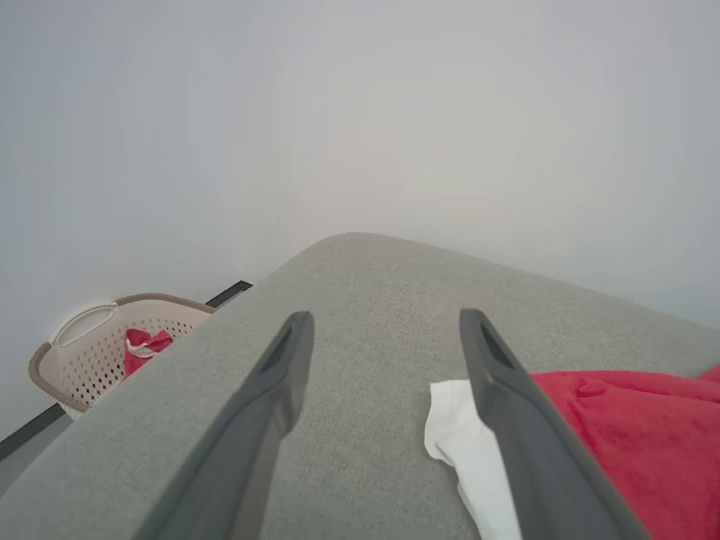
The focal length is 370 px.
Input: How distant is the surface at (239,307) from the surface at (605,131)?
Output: 53.3cm
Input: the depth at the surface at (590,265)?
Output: 58.6cm
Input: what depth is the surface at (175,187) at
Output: 71.8cm
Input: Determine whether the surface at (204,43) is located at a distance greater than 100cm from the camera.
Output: No
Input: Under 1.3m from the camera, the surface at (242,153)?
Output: Yes
